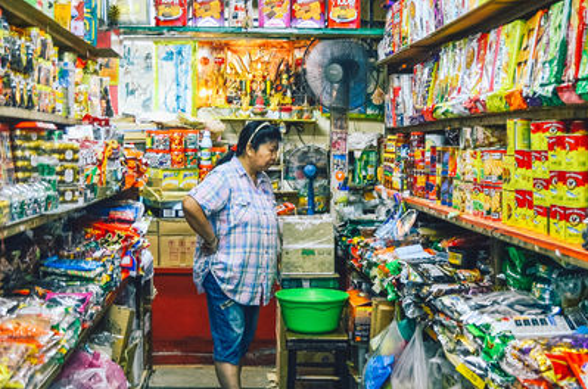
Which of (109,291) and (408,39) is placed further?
(408,39)

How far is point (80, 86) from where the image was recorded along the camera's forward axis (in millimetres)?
3865

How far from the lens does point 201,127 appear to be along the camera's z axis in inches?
237

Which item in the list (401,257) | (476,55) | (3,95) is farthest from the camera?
(401,257)

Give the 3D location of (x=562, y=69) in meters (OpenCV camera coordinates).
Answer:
(0.94, -0.44, 2.34)

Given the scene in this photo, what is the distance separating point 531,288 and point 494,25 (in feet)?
4.44

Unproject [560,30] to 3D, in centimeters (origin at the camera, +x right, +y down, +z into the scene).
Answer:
(95, -59, 236)

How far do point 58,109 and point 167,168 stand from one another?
2690mm

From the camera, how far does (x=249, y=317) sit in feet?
14.7

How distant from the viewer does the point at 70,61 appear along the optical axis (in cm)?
362

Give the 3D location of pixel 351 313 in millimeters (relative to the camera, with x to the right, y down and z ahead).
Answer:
(390, 802, 4608)

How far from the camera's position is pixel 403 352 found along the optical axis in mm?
3857

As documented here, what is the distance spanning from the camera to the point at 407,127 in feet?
17.2

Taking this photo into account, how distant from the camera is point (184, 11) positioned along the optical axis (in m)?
5.74

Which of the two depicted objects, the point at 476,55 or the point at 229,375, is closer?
the point at 476,55

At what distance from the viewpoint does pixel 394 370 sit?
12.7 ft

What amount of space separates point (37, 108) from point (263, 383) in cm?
316

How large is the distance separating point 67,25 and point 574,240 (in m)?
2.62

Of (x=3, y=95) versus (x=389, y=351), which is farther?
(x=389, y=351)

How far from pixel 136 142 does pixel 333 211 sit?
1.94 m

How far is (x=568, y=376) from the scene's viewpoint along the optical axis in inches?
79.4

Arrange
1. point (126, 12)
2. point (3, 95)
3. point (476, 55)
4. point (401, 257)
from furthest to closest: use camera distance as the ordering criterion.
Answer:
1. point (126, 12)
2. point (401, 257)
3. point (476, 55)
4. point (3, 95)

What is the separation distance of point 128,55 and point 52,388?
3916mm
